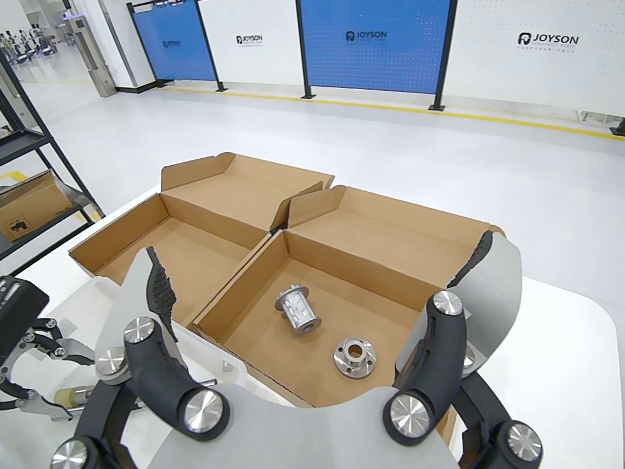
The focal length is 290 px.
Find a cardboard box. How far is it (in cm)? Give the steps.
Location: (19, 209)
Edges: (20, 182), (42, 224)
Span in pixels = √((42 − 20)² + (224 − 182)²) = 47 px
True span ≈ 18.2 cm
Distance from the camera = focal length × true span ÷ span in pixels = 290 × 18.2 ÷ 47 = 112.3 cm
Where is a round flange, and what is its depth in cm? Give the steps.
Location: (355, 360)
Edges: (334, 358), (375, 358)
Span in pixels = 375 − 334 = 41 px
True span ≈ 5.7 cm
Distance from the camera = focal length × true span ÷ span in pixels = 290 × 5.7 ÷ 41 = 40.3 cm
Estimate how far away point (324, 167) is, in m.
2.096
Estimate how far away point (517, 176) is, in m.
1.920
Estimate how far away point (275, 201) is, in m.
0.619
